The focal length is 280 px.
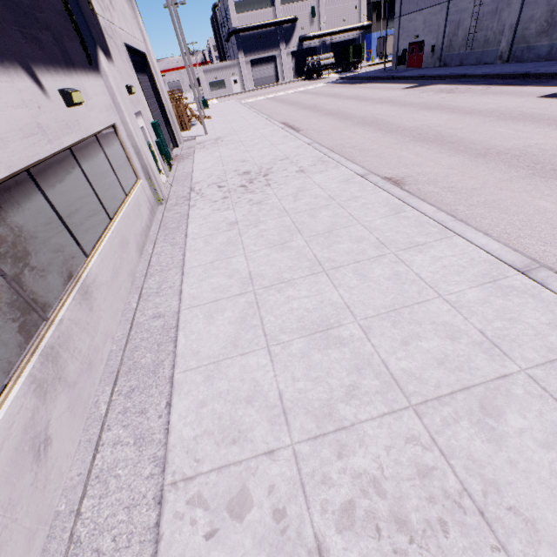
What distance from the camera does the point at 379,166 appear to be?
9.14 meters

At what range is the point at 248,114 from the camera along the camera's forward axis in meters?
23.6

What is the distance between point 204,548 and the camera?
7.24ft

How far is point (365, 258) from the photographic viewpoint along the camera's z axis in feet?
16.0

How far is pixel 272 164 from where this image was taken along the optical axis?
10.5 m

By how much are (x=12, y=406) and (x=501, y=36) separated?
35.0 metres

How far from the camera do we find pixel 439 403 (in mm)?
2777

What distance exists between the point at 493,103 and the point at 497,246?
1383cm

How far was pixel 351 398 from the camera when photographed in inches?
117

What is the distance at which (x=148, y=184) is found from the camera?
8.57 meters

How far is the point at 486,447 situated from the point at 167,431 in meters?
3.16

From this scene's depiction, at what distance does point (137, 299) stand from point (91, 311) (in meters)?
1.13

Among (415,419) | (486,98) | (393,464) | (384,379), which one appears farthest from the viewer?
(486,98)

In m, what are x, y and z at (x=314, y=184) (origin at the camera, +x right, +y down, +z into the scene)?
(1.05, -2.75, 8.12)

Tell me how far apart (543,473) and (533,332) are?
1.60 meters

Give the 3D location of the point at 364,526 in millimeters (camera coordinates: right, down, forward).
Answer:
(663, 1922, 2154)

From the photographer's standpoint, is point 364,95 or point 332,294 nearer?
point 332,294

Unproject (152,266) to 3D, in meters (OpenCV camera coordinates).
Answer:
(-2.79, -0.26, 6.17)

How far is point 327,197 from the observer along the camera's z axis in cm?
719

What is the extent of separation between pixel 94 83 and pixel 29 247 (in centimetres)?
536

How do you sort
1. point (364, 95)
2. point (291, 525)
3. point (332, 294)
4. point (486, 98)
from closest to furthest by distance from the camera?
point (291, 525)
point (332, 294)
point (486, 98)
point (364, 95)

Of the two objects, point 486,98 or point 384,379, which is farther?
point 486,98
